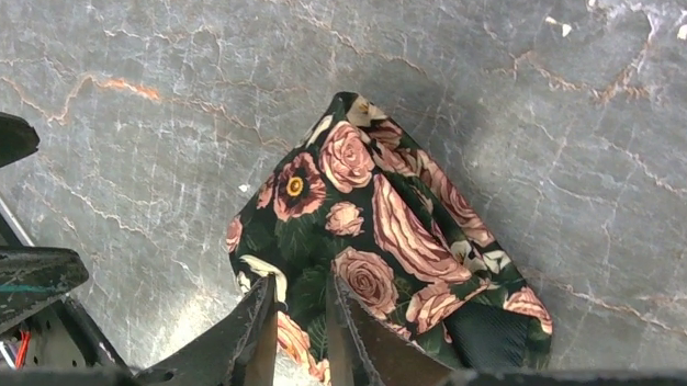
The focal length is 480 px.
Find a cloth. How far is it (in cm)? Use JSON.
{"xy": [358, 212], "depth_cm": 14.4}
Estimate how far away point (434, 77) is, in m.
0.181
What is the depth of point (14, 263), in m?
0.119
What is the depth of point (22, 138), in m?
0.163
